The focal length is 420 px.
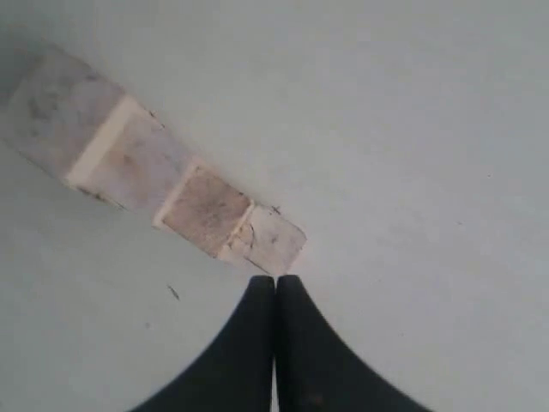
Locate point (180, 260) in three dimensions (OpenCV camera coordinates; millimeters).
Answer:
(-75, 57, 342)

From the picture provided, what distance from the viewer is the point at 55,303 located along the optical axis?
35.3cm

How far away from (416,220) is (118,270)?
0.240 m

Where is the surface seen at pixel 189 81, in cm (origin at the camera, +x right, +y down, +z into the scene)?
(-7.5, -9.6, 37.8)

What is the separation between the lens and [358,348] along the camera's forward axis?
0.306 m

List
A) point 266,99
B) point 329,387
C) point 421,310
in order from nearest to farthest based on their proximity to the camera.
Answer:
point 329,387 < point 421,310 < point 266,99

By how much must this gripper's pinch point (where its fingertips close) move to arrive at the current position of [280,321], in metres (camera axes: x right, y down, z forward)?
(0.002, -0.002, -0.023)

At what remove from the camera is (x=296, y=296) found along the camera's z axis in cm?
10.2

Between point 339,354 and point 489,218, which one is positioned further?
point 489,218

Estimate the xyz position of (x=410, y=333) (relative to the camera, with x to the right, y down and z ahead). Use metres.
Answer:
(0.098, 0.103, 0.303)

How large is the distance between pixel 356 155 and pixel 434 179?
6.1 cm

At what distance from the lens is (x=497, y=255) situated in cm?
30.6

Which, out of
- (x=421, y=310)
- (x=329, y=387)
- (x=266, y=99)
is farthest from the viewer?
(x=266, y=99)

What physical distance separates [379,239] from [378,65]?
5.61 inches

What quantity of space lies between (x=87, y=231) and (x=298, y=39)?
0.803ft

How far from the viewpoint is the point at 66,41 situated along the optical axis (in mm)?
410

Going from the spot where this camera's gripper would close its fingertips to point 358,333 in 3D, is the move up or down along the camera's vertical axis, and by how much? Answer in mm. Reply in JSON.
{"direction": "down", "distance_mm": 73}

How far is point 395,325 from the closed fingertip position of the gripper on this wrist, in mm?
216

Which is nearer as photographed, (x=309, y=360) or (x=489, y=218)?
(x=309, y=360)

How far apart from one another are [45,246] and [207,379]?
0.350m

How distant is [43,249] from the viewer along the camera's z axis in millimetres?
366

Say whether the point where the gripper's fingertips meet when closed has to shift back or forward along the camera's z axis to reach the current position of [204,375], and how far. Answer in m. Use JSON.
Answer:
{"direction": "back", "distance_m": 0.049}

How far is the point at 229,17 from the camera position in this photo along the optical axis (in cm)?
38.6

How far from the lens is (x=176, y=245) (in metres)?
0.345

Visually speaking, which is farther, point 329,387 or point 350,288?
point 350,288

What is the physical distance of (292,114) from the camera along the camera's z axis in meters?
0.353

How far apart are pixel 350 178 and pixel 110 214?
0.203m
